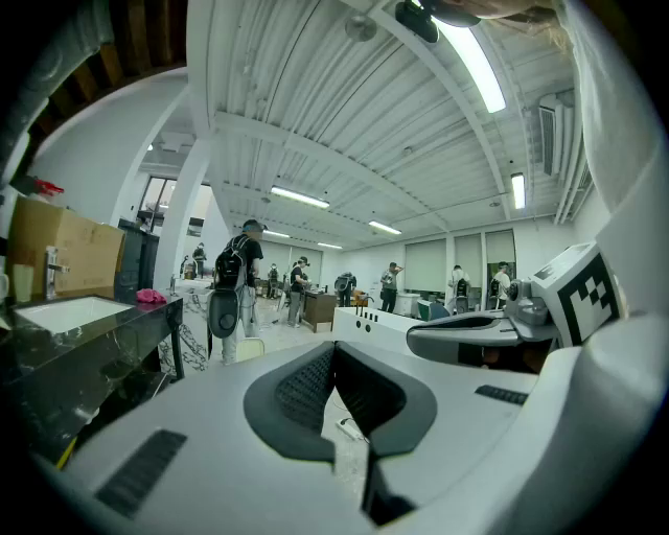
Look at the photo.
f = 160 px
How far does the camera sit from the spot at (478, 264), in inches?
That's 136.4 inches.
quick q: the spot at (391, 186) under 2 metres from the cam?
no
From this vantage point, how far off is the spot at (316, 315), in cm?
It's 295.4 centimetres away.
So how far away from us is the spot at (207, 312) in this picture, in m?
1.119 metres or so.
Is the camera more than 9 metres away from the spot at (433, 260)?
no
